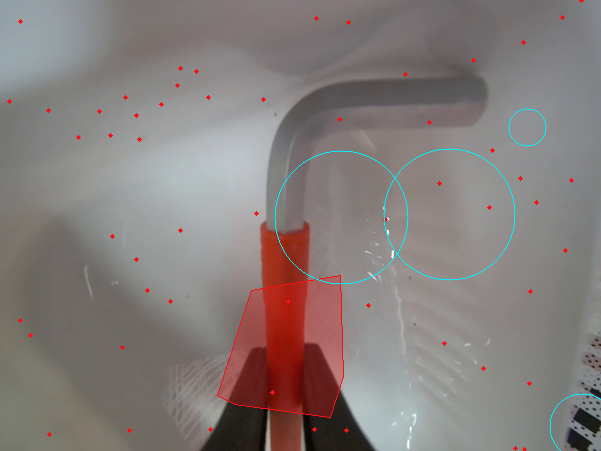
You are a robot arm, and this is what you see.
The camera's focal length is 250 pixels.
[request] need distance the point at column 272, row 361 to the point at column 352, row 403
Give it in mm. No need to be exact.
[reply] 101 millimetres
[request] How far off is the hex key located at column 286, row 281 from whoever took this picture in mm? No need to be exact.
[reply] 72 millimetres
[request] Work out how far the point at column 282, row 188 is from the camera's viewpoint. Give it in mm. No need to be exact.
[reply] 64 millimetres
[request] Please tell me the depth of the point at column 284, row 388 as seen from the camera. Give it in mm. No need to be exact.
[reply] 80 millimetres
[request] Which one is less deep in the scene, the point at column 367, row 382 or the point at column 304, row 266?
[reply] The point at column 304, row 266
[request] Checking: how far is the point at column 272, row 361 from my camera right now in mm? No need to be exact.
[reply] 79 millimetres
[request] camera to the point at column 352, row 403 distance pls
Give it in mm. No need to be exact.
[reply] 152 millimetres
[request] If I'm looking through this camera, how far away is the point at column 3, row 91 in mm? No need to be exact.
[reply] 51 millimetres
